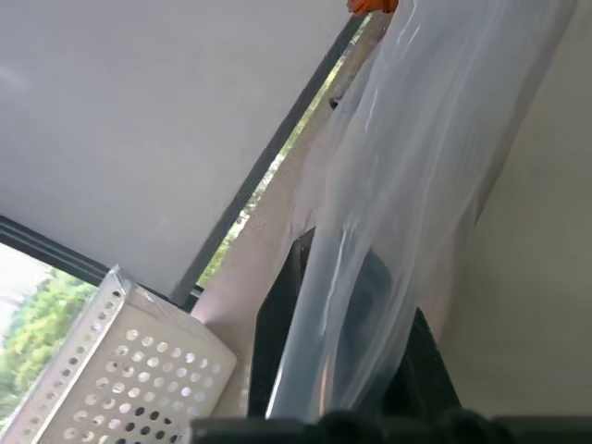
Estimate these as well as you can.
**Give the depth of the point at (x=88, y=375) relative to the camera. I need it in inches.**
10.4

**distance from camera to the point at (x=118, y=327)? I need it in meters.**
0.275

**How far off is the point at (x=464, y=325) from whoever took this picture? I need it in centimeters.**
17.8

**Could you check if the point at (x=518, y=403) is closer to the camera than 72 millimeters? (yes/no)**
no

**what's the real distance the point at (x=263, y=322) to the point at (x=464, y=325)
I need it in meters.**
0.144

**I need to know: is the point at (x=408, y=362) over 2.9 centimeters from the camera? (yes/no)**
yes

